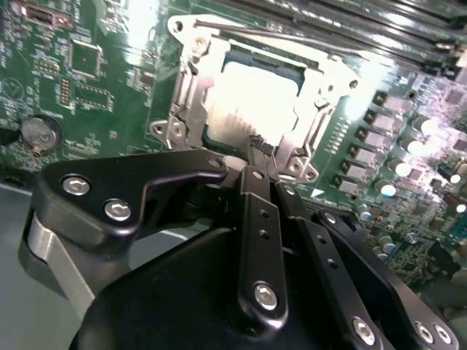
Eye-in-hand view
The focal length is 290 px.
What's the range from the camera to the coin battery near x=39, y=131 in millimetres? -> Approximately 165 mm
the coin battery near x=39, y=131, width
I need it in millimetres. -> Approximately 24 mm
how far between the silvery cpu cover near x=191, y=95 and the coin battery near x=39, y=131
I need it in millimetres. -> Approximately 93 mm
